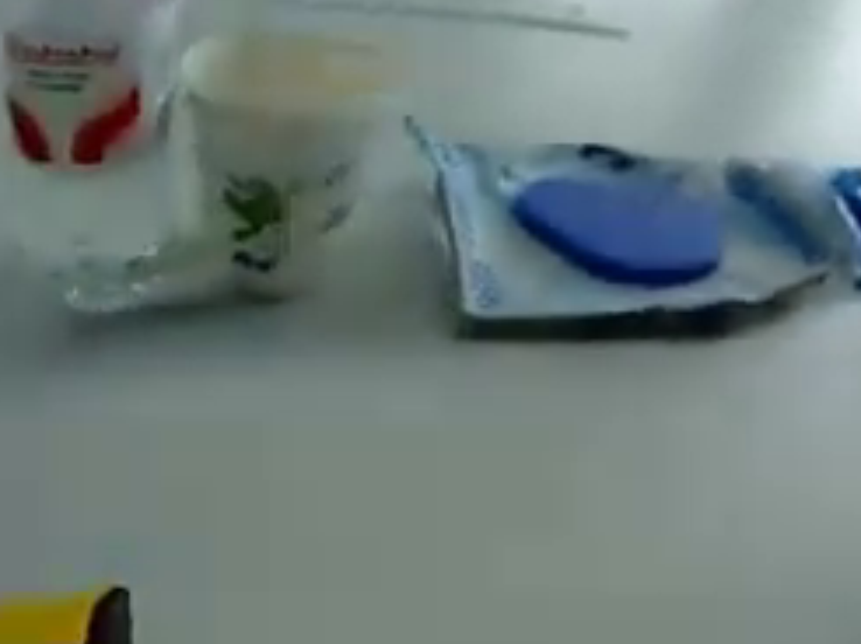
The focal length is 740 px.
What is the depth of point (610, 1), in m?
0.64
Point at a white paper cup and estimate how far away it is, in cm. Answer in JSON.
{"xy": [292, 141], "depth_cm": 21.6}
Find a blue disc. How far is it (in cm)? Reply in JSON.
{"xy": [652, 236], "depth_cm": 34.1}
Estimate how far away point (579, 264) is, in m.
0.32
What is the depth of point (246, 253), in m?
0.25
